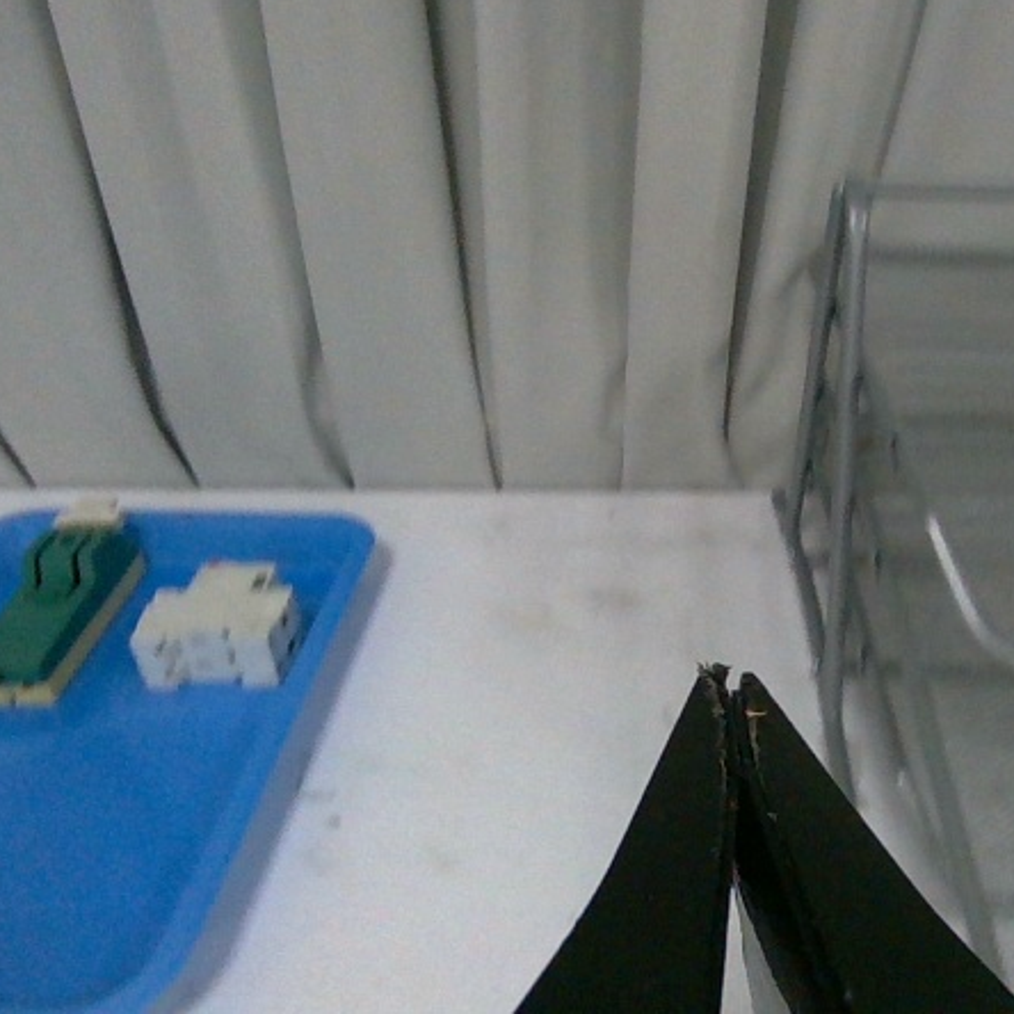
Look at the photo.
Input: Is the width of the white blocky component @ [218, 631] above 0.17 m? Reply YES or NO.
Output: NO.
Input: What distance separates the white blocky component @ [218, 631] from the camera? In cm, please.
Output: Roughly 49.3 cm.
